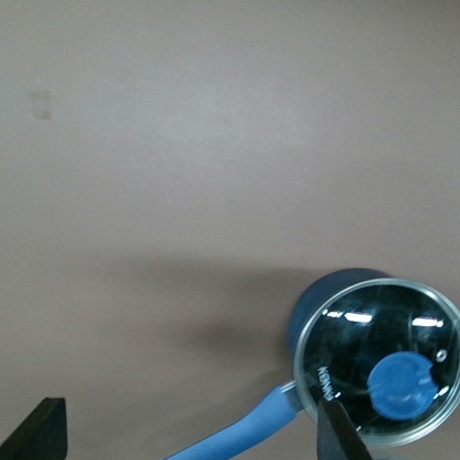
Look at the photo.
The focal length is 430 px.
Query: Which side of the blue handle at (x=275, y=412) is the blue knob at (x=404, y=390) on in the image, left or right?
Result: right
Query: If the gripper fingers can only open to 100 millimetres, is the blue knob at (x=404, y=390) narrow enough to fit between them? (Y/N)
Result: Y
